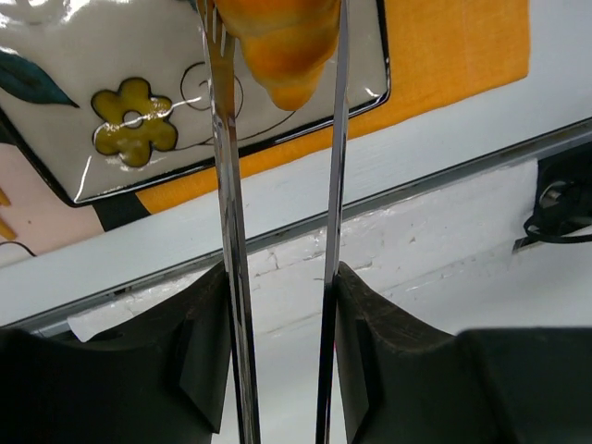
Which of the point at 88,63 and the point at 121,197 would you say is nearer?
the point at 88,63

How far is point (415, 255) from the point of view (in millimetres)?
331

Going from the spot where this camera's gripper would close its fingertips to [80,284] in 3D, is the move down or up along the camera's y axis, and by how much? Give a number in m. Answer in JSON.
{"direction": "down", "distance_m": 0.025}

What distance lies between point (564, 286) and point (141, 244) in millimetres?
460

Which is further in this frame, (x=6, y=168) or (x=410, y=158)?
(x=410, y=158)

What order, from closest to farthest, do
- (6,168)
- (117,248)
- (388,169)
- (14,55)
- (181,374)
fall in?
(181,374), (14,55), (6,168), (117,248), (388,169)

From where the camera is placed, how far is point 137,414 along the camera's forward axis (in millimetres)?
61

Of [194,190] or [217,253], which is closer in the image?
[194,190]

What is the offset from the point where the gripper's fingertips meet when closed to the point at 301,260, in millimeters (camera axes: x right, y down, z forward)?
(8, 11, 151)

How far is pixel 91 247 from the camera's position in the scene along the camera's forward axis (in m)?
0.249

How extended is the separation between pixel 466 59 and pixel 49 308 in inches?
13.64

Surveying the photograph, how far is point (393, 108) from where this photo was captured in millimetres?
247

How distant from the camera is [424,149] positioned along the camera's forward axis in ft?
0.911

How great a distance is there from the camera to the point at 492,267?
37.6cm

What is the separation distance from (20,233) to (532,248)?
1.479 ft

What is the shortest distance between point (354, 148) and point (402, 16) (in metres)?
0.087

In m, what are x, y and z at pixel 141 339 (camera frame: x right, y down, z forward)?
(-0.030, 0.022, 0.069)

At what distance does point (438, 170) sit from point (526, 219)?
4.93 inches

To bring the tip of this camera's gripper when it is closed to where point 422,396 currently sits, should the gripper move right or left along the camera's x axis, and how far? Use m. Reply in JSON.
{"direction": "right", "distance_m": 0.022}

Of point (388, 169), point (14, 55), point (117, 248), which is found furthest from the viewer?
point (388, 169)

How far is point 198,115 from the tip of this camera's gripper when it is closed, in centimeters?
11.7

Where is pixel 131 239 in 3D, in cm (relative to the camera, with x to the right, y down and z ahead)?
(-11.7, 0.8, 25.4)

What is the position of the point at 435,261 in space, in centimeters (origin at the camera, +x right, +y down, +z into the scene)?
(12.9, 3.2, 34.1)

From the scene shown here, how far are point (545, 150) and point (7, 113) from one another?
0.385m

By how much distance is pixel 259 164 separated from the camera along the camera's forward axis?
0.242 metres

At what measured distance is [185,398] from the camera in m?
0.079

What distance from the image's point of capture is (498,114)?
0.916ft
